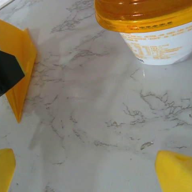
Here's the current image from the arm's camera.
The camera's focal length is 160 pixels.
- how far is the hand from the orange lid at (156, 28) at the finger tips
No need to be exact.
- Approx. 0.10 m
